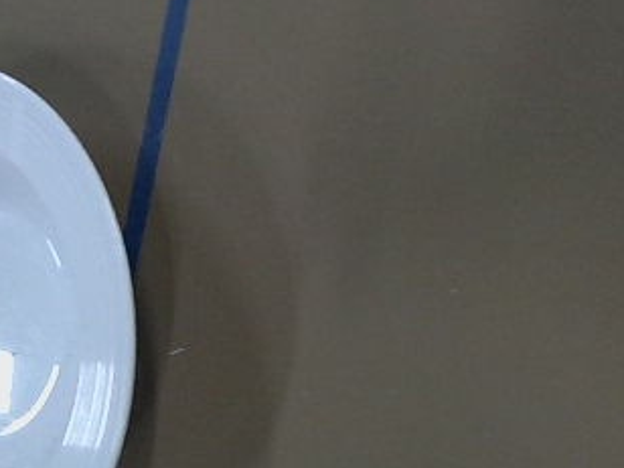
[request] Tell me if the spot at (x=343, y=426) is farther away than the spot at (x=144, y=161). Answer yes or no.
[reply] no
[request] Which is closest to the camera between the spot at (x=100, y=41) and the spot at (x=294, y=339)?
[reply] The spot at (x=100, y=41) and the spot at (x=294, y=339) differ in depth, and the closer of them is the spot at (x=294, y=339).
[request] How far does the spot at (x=304, y=310) lie from the point of view of this shot, in m?
[reply] Seen from the camera, the spot at (x=304, y=310) lies at a depth of 0.328 meters.
[request] Could you estimate how far the spot at (x=572, y=134) is from the camera, in m?
[reply] The camera is separated from the spot at (x=572, y=134) by 0.287 meters.
[request] What is the Euclidean distance between the spot at (x=294, y=339) and the spot at (x=343, y=426), in m?
[reply] distance from the spot at (x=294, y=339) to the spot at (x=343, y=426) is roughly 0.035 meters
[request] Depth estimate for the spot at (x=367, y=420), please. (in m)
[reply] The camera is separated from the spot at (x=367, y=420) by 0.313 meters.
[request] What's the 3D distance the spot at (x=144, y=161) to the spot at (x=304, y=310), in m?
[reply] A string stretched from the spot at (x=144, y=161) to the spot at (x=304, y=310) would measure 0.093 meters.
